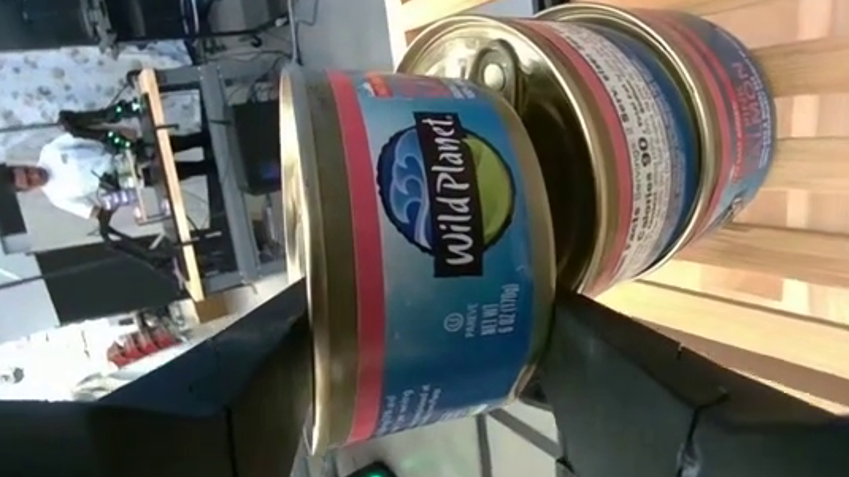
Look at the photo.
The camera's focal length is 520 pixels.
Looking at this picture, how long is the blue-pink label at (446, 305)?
6.5 centimetres
